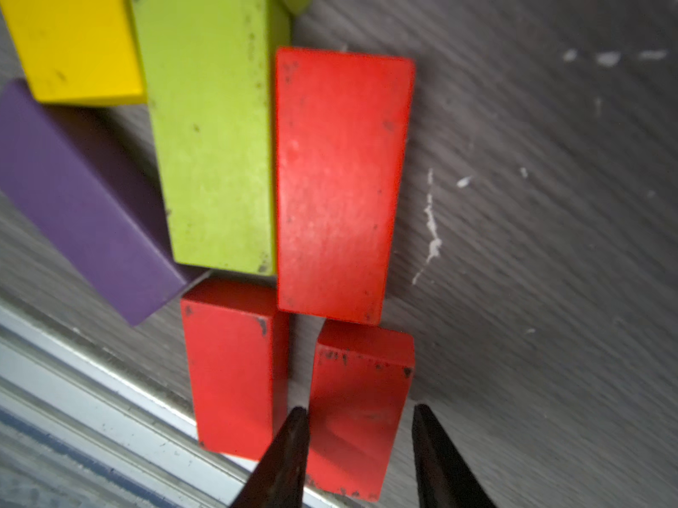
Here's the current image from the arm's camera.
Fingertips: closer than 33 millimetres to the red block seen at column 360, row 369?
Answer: Yes.
